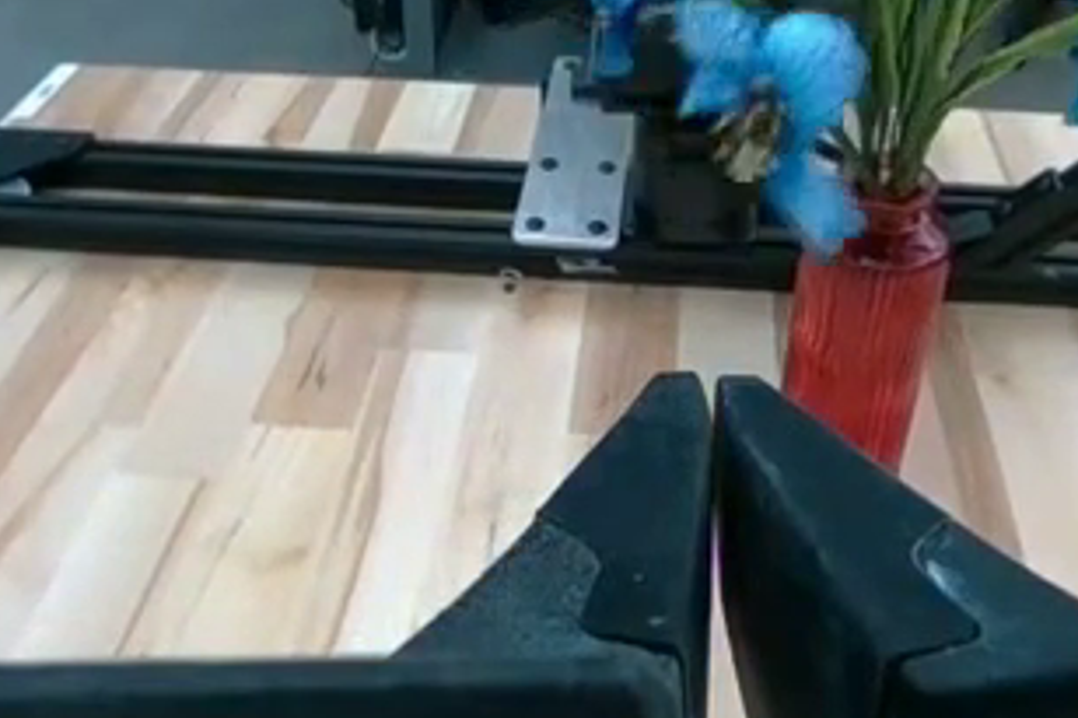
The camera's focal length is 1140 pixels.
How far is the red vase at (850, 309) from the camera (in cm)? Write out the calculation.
Real size: about 4.9 cm
Endpoints: (792, 294), (931, 331)
Size in the image = sqrt((931 - 792)^2 + (331 - 294)^2) = 144 px
Depth = focal length * real size / size in the image = 1140 * 4.9 / 144 = 38.8 cm
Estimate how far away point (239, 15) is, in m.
2.639
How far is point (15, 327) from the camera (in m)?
0.510
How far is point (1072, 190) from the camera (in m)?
0.503
